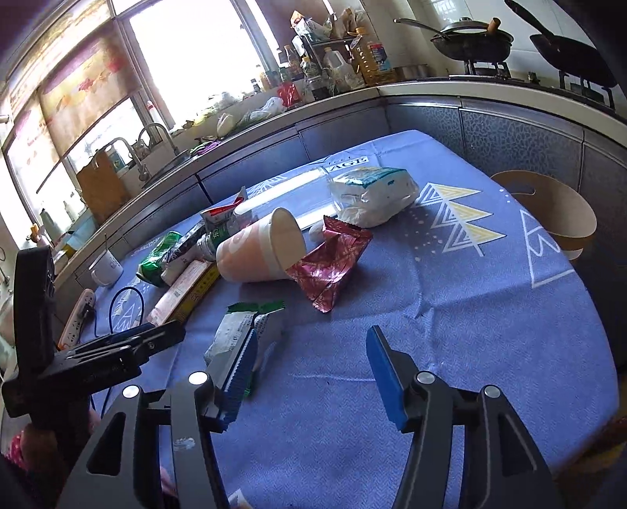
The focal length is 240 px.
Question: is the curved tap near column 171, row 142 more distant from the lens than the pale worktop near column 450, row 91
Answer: yes

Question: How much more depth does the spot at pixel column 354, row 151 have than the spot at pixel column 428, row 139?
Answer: ~3.4 inches

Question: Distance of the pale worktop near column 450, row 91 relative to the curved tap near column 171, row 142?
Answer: ~46.3 inches

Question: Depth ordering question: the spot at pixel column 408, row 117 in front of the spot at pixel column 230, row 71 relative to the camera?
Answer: yes

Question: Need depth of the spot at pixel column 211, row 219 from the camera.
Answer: ~11.9 inches

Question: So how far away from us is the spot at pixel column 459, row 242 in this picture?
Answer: ~8.0 inches

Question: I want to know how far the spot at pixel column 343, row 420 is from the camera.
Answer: ~5.3 inches

